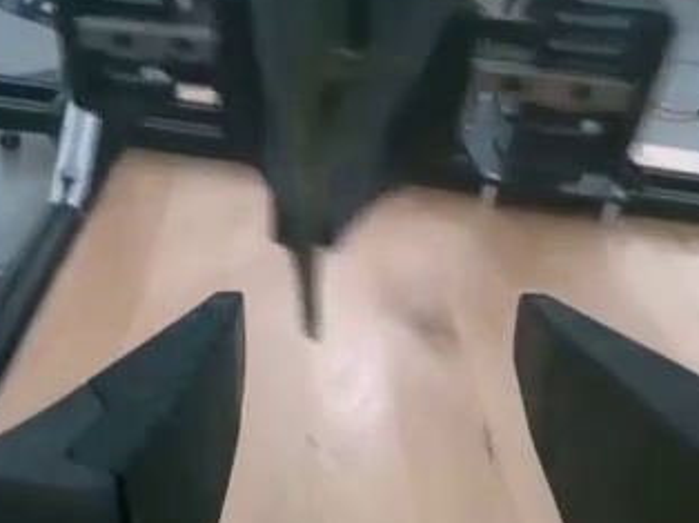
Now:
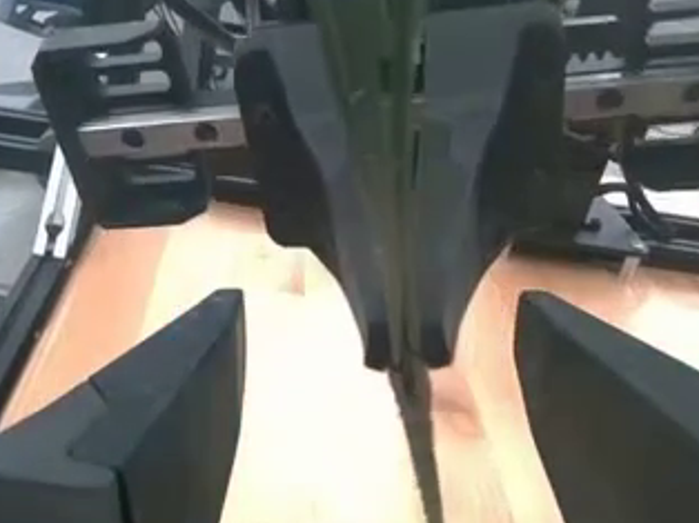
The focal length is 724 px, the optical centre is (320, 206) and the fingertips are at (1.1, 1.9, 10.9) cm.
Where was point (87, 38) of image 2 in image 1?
out of view
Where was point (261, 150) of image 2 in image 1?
[225, 70]
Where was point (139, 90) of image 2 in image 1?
[134, 0]
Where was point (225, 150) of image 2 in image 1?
[195, 65]
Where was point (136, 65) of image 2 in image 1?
out of view
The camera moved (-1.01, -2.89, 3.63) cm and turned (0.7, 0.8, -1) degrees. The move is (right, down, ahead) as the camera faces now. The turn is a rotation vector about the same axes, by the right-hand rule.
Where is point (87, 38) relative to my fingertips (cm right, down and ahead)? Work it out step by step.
In image 1: out of view, so can't triangulate
Estimated depth ~ 17.9 cm
Right of the camera = (x - centre x) * depth / focal length = (87 - 320) * 17.9 / 724 = -5.8 cm
Down from the camera = (y - centre y) * depth / focal length = (38 - 206) * 17.9 / 724 = -4.2 cm
From the fingertips = (right, down, depth) - fingertips = (-5.8, -4.2, 17.9) - (1.1, 1.9, 10.9) = (-6.9, -6.1, 7.0) cm
Is that point where the fingertips would close? no
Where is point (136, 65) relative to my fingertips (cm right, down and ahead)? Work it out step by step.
In image 1: out of view, so can't triangulate
Estimated depth ~ 18.9 cm
Right of the camera = (x - centre x) * depth / focal length = (136 - 320) * 18.9 / 724 = -4.8 cm
Down from the camera = (y - centre y) * depth / focal length = (65 - 206) * 18.9 / 724 = -3.7 cm
From the fingertips = (right, down, depth) - fingertips = (-4.8, -3.7, 18.9) - (1.1, 1.9, 10.9) = (-5.9, -5.6, 8.0) cm
Is that point where the fingertips would close? no
